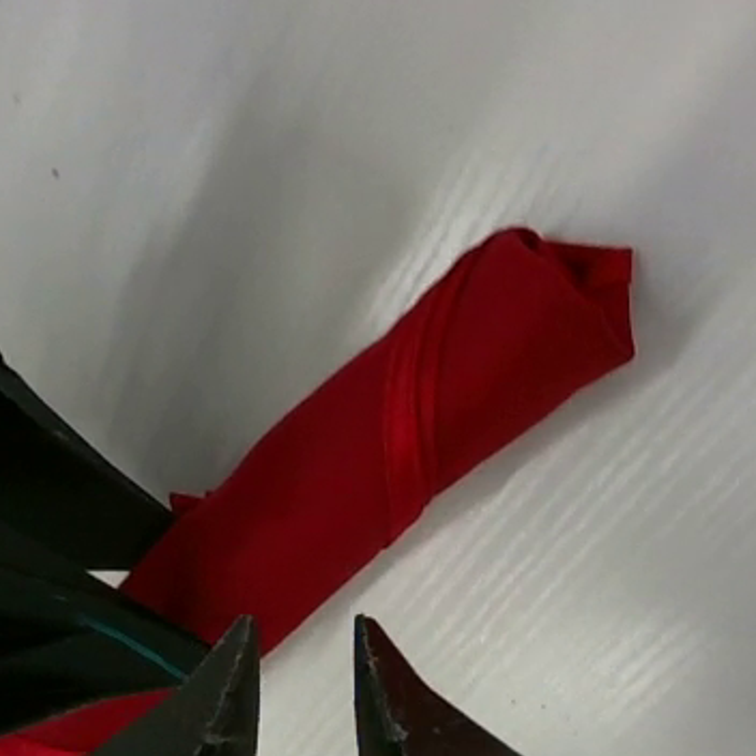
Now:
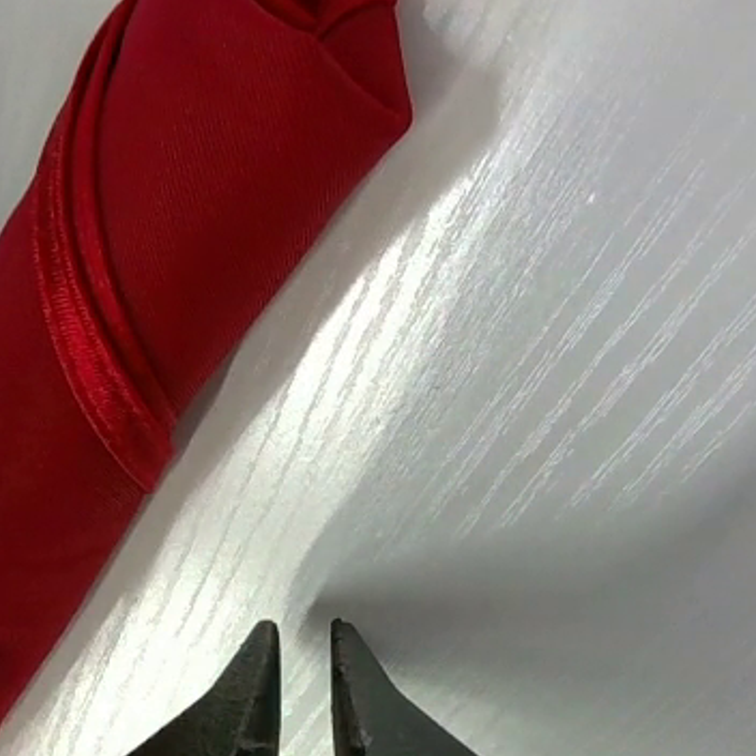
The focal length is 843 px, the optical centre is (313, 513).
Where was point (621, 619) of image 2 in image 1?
[631, 522]
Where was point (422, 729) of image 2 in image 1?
on the gripper
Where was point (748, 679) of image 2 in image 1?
[712, 562]
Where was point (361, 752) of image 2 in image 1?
on the gripper
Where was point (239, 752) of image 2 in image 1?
on the gripper
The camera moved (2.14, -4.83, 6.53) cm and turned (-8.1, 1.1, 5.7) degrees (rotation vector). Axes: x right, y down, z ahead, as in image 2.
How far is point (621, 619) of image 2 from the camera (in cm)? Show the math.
In image 1: (631, 522)
Lens distortion: small
With the camera's turn undone = (631, 522) rotated by (8.1, -1.1, -5.7) degrees = (609, 372)
Parallax in y = 372 - 619 = -247 px
Pixels from centre = 372 - 513 = -141 px
Depth = (focal length * move down - pixels from centre * move ahead) / parallax = (843 * (-4.83) - (-141) * 6.53) / (-247) = (-4071.69 - (-920.73)) / (-247) = -3150.96 / (-247) = 12.8 cm
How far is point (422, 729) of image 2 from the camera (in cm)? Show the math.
In image 1: it moves with the camera, so can't triangulate
Estimated depth ≈ 9.4 cm
